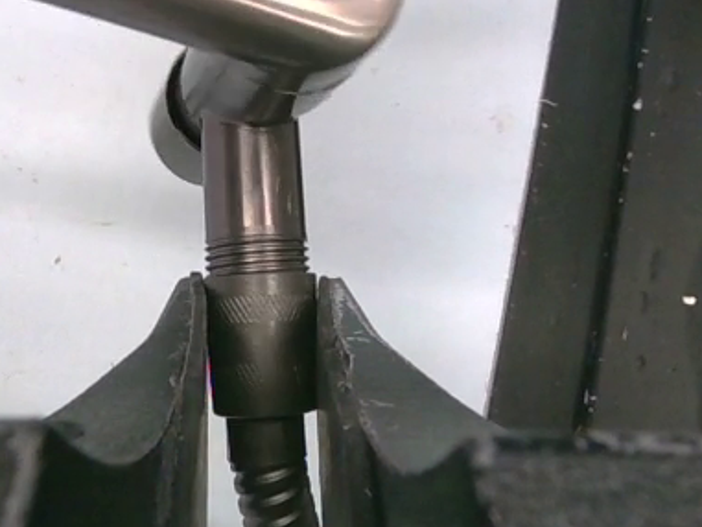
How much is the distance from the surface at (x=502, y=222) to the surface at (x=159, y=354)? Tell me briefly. Looks like 26 cm.
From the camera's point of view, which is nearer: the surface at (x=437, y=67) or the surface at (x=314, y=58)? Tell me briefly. The surface at (x=314, y=58) is nearer.
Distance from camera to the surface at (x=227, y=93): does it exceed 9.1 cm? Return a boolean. True
